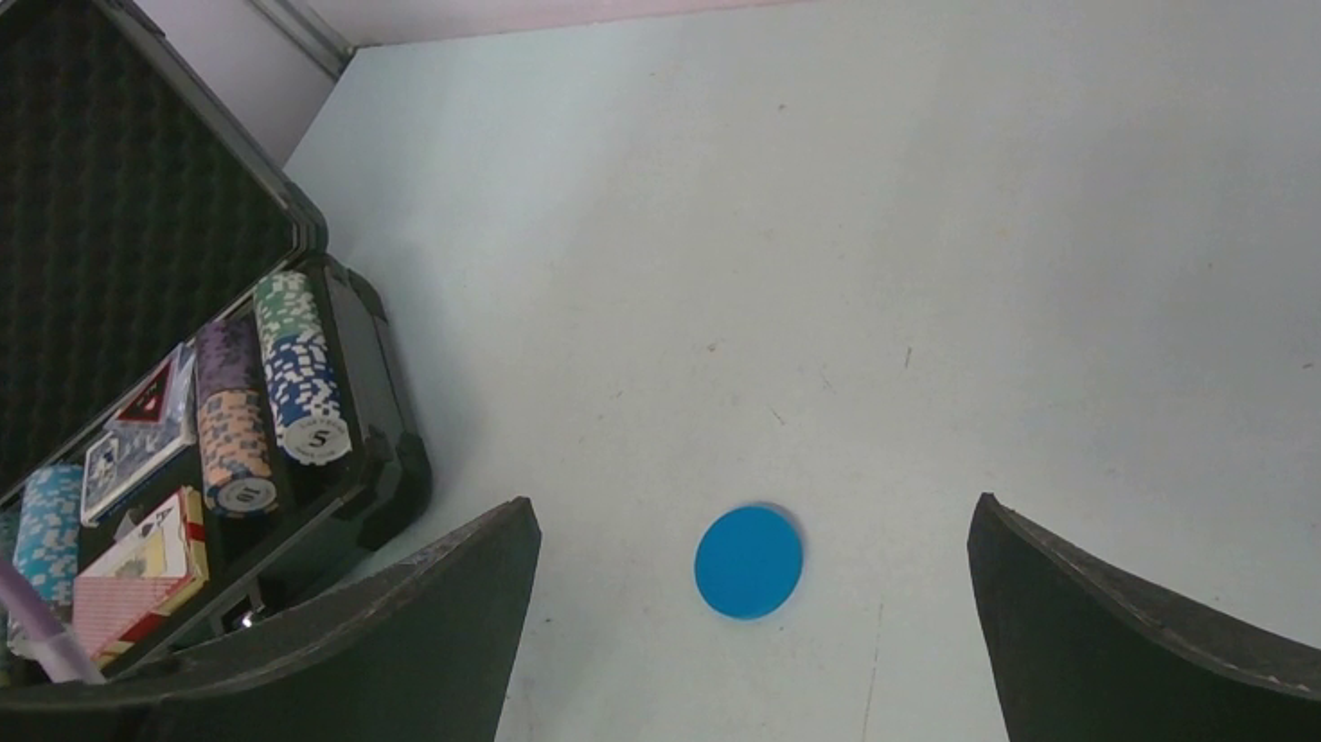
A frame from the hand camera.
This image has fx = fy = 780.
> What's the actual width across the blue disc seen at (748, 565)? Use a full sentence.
The blue disc seen at (748, 565) measures 2.0in across.
